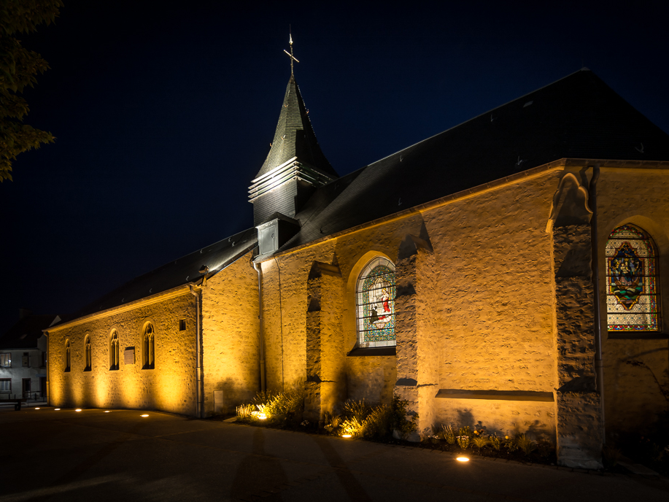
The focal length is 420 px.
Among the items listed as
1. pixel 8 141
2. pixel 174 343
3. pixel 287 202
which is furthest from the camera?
pixel 287 202

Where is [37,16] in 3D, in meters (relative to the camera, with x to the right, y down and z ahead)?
(-4.34, -3.43, 6.28)

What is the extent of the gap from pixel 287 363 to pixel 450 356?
5820 millimetres

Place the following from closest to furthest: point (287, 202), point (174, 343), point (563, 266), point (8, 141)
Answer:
point (8, 141)
point (563, 266)
point (174, 343)
point (287, 202)

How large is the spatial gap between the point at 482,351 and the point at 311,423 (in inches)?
190

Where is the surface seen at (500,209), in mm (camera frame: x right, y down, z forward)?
(3526, -875, 8837)

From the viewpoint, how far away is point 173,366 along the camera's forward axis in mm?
14751

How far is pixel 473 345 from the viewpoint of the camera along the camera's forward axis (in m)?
8.88

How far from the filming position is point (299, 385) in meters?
12.6

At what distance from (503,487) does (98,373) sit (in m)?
19.4

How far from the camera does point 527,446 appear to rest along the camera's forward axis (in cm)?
742

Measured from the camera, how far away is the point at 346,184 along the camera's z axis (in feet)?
52.1

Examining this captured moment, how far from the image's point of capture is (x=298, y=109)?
1919 cm

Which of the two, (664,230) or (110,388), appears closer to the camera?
(664,230)

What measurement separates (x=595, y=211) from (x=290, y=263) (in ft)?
28.5

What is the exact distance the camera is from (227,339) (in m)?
14.0

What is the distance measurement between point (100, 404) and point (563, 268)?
20.4m

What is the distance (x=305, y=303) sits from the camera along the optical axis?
42.1 feet

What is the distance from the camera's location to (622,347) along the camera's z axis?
7.69 meters

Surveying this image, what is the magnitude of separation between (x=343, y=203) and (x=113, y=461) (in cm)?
944

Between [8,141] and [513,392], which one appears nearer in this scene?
[8,141]

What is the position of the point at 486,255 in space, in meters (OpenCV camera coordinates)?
(3.25, 0.08, 8.94)
